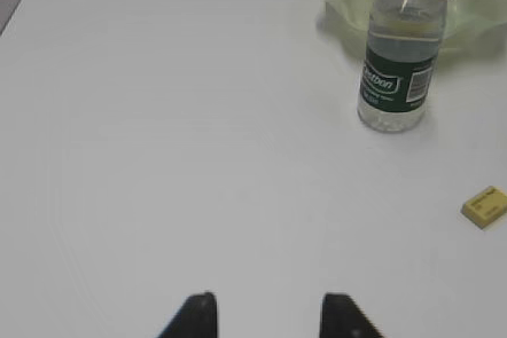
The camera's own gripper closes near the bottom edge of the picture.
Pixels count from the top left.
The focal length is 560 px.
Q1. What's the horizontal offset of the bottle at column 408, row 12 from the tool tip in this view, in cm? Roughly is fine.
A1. 11 centimetres right, roughly.

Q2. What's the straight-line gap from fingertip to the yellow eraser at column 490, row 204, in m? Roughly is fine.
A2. The fingertips are 0.36 metres from the yellow eraser at column 490, row 204.

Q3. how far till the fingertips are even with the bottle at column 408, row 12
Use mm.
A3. About 340 millimetres along the axis.

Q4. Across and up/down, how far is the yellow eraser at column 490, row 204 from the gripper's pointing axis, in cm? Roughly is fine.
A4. In the tool frame, pointing the fingers straight at the yellow eraser at column 490, row 204 calls for a shift of 17 centimetres right and 10 centimetres down.

